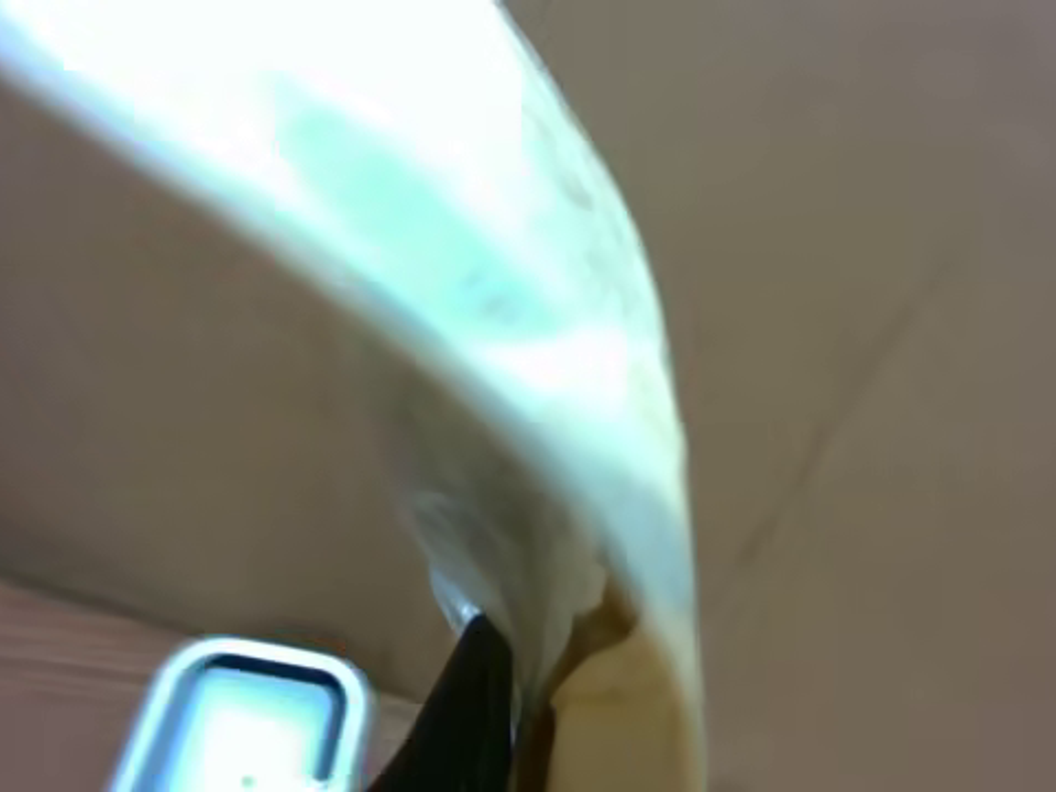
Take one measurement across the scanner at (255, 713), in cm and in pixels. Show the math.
Real size ≈ 9.5 cm
Edges: (137, 713), (370, 713)
Size in pixels = 370 - 137 = 233 px
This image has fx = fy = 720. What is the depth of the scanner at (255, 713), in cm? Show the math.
Depth = focal length × real size / size in pixels = 720 × 9.5 / 233 = 29.4 cm
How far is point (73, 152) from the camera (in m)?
0.279
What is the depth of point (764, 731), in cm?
41.6
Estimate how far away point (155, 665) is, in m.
0.386
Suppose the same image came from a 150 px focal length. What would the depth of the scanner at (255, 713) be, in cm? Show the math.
Depth = focal length × real size / size in pixels = 150 × 9.5 / 233 = 6.1 cm
